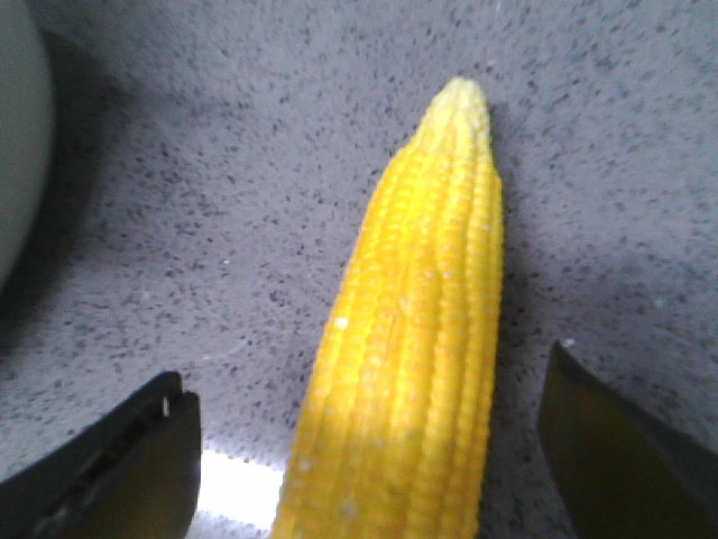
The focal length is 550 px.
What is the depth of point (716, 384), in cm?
16.4
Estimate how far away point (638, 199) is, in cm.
18.5
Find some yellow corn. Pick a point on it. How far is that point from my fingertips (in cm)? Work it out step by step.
Where the fingertips would meet: at (369, 408), depth ≈ 11.7 cm
Yellow corn: at (387, 459), depth ≈ 13.0 cm
Ahead = object depth − fingertip depth = 13.0 − 11.7 = 1.3 cm
Right of the fingertips ≈ 0.5 cm
Down from the fingertips ≈ 1.6 cm
Straight-line distance = √(ahead² + right² + down²) = √(1.3² + 0.5² + 1.6²) = 2.1 cm
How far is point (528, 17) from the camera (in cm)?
21.5
